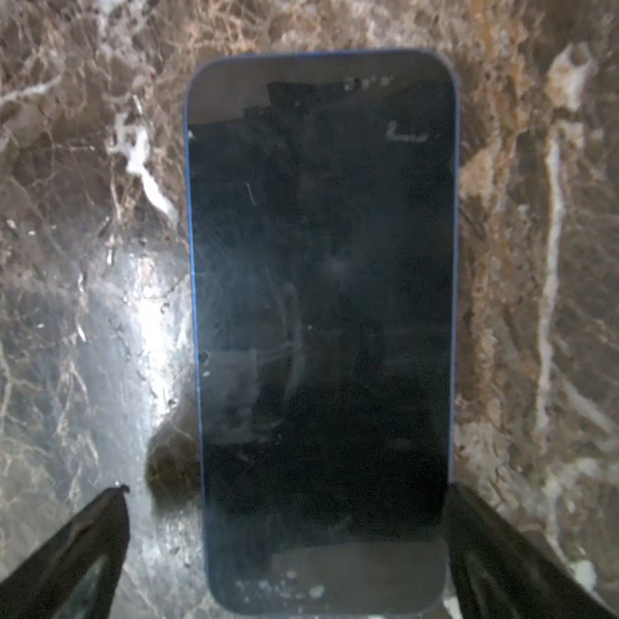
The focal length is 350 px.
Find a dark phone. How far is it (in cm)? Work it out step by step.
Pixel: (323, 321)
Opposite edges: (194, 340), (454, 330)
Size in the image = sqrt((454 - 194)**2 + (340 - 330)**2) = 260 px
True size ~ 7.7 cm
Depth = focal length * true size / size in the image = 350 * 7.7 / 260 = 10.4 cm
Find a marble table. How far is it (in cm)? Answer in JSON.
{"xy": [4, 269], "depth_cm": 10.4}
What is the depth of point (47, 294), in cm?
10.4
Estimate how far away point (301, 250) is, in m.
0.10
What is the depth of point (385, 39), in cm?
9.8
